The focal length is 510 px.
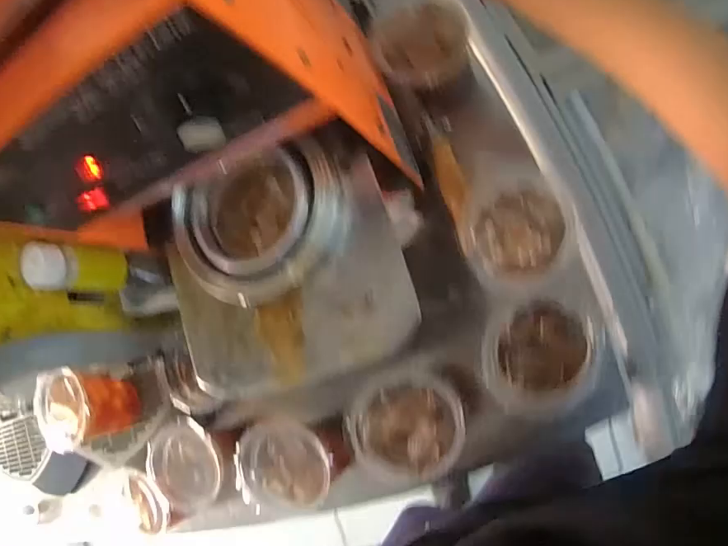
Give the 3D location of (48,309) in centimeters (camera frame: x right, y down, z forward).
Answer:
(-25.1, 3.3, 35.2)

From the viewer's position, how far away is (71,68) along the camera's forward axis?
16.2 centimetres

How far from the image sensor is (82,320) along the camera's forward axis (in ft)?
1.268

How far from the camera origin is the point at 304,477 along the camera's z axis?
42.3 cm

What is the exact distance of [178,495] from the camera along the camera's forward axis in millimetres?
475

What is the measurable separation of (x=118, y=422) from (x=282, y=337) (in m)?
0.281

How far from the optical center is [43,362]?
34.0 cm

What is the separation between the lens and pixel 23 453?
1.976ft

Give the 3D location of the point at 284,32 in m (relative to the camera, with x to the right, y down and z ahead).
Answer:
(-0.034, -0.113, 0.218)

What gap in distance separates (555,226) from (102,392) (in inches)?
17.94

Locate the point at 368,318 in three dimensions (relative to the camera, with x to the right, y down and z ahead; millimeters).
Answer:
(3, 29, 325)

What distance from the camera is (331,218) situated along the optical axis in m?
0.330

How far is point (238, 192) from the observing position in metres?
0.368

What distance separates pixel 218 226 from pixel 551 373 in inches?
10.94

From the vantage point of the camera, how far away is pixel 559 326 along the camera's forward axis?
0.363m

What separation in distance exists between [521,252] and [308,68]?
0.731 feet
